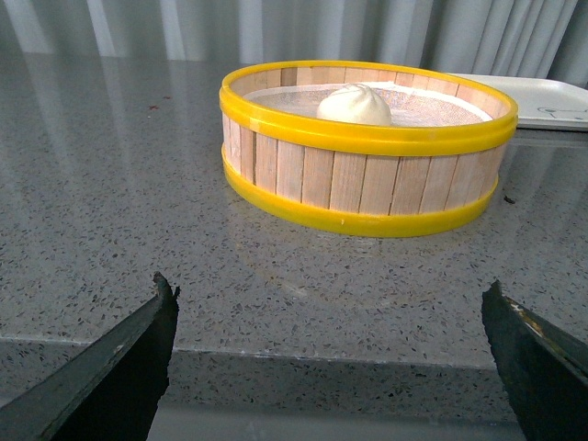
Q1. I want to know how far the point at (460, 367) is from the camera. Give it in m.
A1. 0.150 m.

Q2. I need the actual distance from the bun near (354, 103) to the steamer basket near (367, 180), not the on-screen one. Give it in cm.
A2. 9.1 cm.

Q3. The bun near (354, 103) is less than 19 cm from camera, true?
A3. No.

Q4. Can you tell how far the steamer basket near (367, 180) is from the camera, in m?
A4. 0.206 m.

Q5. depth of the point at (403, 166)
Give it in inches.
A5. 7.9 in.

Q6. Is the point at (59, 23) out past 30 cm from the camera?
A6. Yes.

